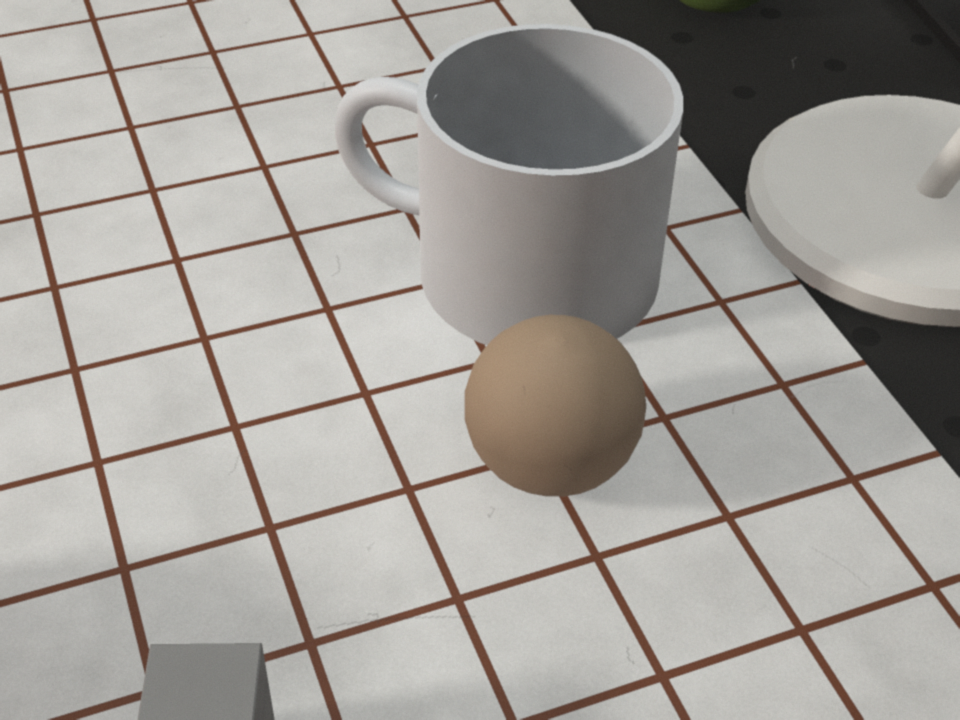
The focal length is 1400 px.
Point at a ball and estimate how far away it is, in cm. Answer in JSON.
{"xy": [555, 405], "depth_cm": 40.9}
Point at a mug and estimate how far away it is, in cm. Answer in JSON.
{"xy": [525, 217], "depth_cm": 45.2}
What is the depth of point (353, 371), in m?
0.487
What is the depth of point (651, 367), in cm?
49.1
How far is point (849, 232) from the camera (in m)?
0.517
